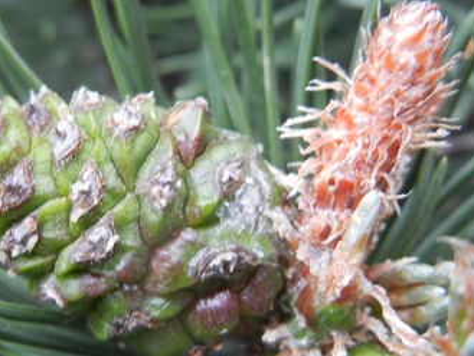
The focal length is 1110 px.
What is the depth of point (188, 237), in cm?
9.0
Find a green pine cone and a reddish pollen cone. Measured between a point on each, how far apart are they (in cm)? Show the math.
Green pine cone: at (123, 212), depth ≈ 8.8 cm
Reddish pollen cone: at (365, 150), depth ≈ 8.9 cm
Offset across the image ≈ 2.0 cm
Depth offset = 8.9 − 8.8 = 0.1 cm
Total distance = √(offset across the image² + depth offset²) = √(2.0² + 0.1²) = 2.0 cm
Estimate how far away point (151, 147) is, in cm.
9.0
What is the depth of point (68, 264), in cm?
8.9
